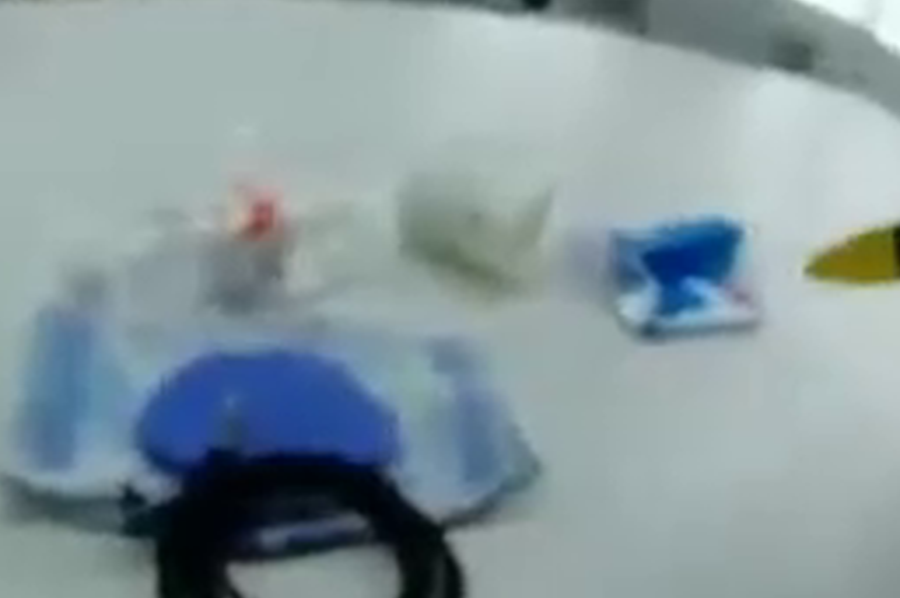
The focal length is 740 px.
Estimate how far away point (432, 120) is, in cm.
66.5
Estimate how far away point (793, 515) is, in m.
0.33
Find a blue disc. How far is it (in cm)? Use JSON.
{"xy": [243, 400], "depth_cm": 31.6}
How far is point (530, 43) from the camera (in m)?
1.04
